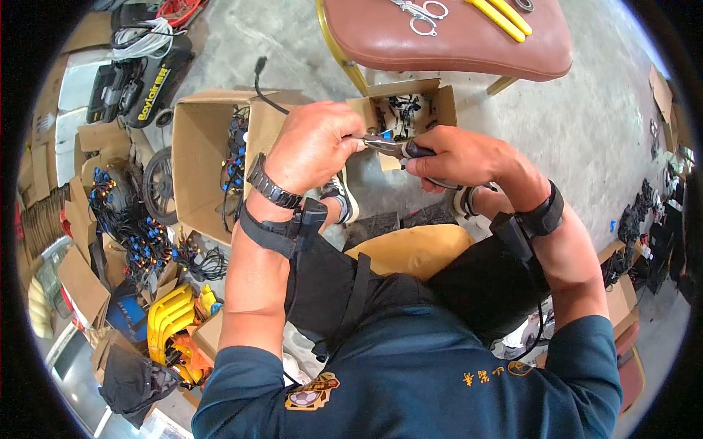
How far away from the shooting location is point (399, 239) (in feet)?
1.658

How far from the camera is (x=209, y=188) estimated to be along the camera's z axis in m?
0.684

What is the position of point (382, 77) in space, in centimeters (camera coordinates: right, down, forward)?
(7.7, -45.8, 59.4)

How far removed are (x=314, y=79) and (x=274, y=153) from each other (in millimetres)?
582

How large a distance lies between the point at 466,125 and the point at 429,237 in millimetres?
429

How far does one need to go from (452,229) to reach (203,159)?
0.803 meters

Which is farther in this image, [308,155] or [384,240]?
[384,240]

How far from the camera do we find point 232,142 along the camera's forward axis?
735 millimetres

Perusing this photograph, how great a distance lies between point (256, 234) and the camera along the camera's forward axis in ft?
0.764

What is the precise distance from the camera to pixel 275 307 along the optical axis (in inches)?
11.26

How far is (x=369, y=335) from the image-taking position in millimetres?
323

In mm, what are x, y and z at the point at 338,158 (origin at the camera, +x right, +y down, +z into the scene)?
(-19, -67, 225)

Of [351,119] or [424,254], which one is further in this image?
[424,254]

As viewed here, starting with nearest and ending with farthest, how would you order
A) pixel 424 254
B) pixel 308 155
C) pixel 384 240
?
1. pixel 308 155
2. pixel 424 254
3. pixel 384 240

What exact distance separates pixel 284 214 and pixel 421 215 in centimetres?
54.4

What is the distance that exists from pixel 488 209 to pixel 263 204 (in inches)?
21.32

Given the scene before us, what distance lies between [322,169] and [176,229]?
109.6 centimetres

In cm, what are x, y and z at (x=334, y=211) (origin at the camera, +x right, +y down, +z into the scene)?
(-6.6, -3.5, 64.5)

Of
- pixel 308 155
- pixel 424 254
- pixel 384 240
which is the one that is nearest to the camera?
pixel 308 155

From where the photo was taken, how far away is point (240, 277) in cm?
25.2

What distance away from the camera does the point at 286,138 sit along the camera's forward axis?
8.11 inches

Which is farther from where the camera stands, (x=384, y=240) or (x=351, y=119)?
(x=384, y=240)

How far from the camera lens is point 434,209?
685 mm
